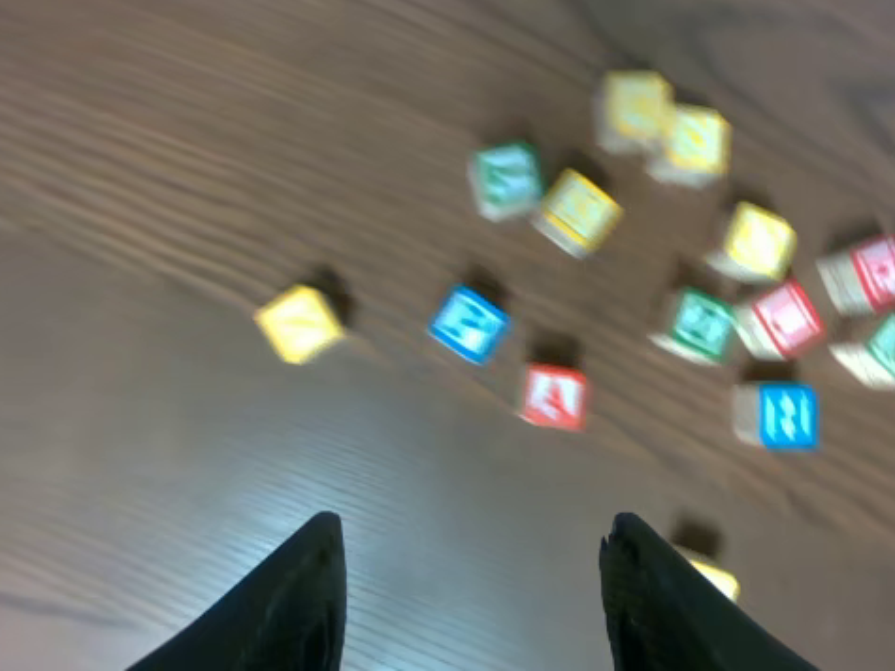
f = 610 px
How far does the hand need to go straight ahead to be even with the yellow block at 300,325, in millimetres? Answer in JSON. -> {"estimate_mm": 212}
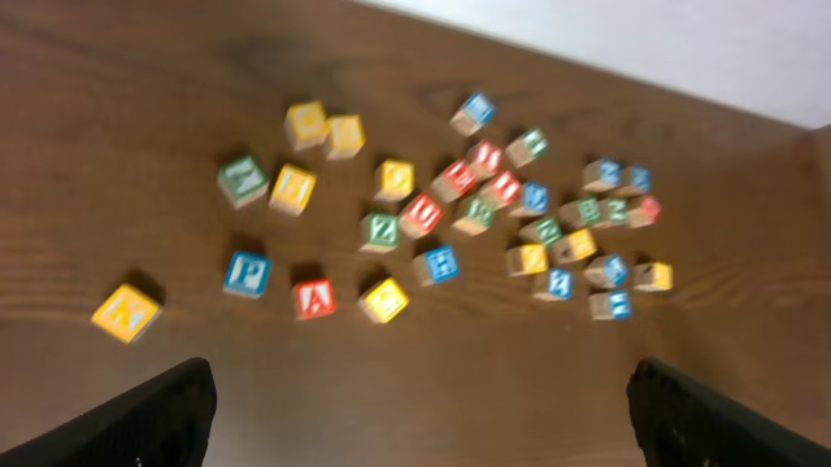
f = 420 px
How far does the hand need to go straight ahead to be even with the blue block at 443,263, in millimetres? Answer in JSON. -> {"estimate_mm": 289}
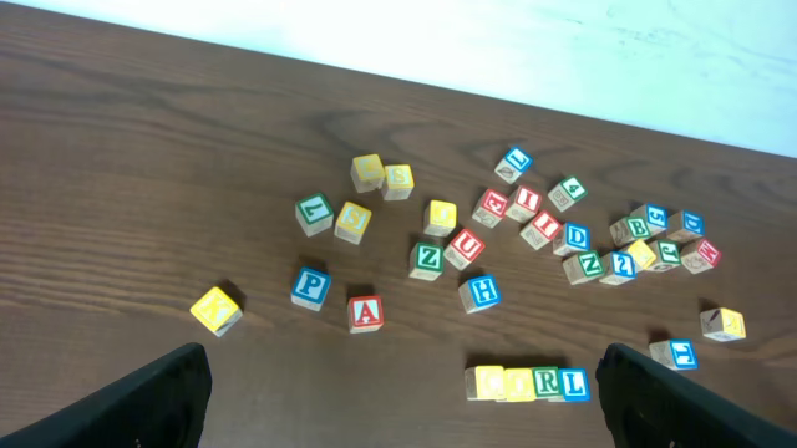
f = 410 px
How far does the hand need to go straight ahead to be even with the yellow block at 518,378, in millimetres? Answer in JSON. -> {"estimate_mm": 217}
